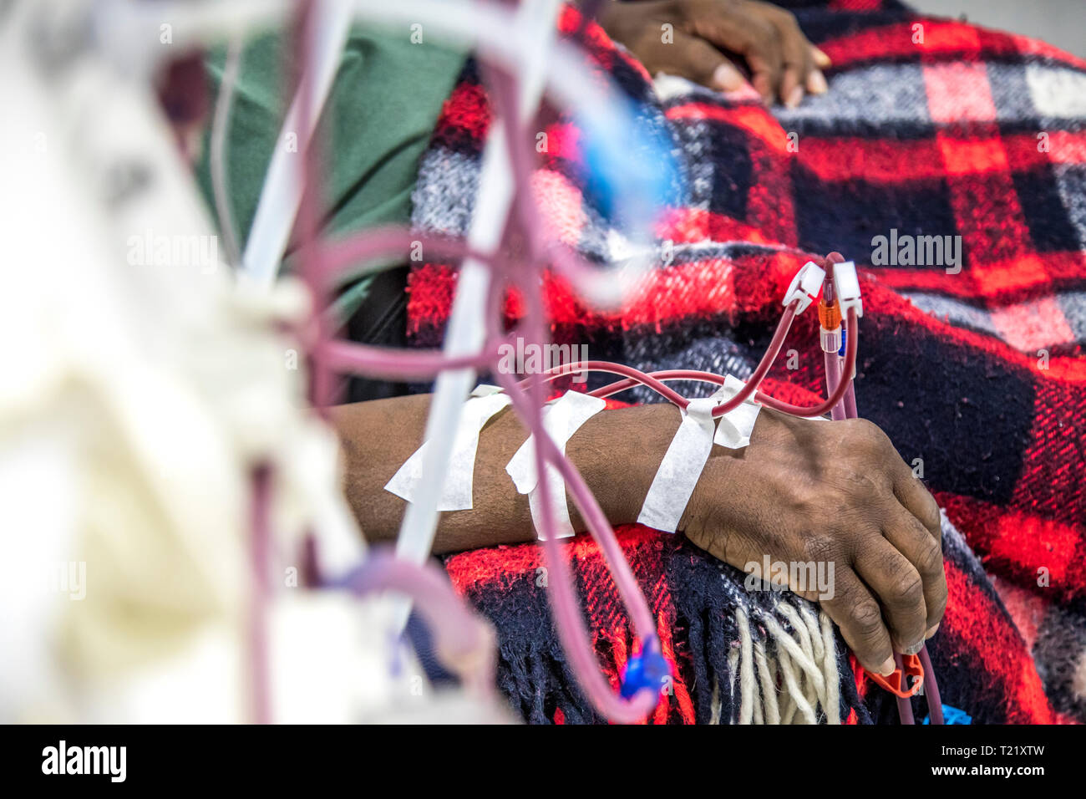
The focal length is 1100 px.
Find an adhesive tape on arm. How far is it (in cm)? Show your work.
Position in the image: (695, 454)
Edge pixels: (647, 524), (743, 383)
Size in pixels = √((743 - 647)² + (524 - 383)²) = 171 px
Actual size ≈ 9.1 cm
Depth = focal length · actual size / size in pixels = 1100 · 9.1 / 171 = 58.5 cm
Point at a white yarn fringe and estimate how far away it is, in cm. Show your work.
Position in the image: (783, 669)
Edge pixels: (750, 723), (819, 611)
Size in pixels = √((819 - 750)² + (723 - 611)²) = 132 px
Actual size ≈ 6.5 cm
Depth = focal length · actual size / size in pixels = 1100 · 6.5 / 132 = 54.2 cm
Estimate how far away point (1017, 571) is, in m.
0.697
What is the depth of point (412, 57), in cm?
75.7
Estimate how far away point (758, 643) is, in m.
0.549
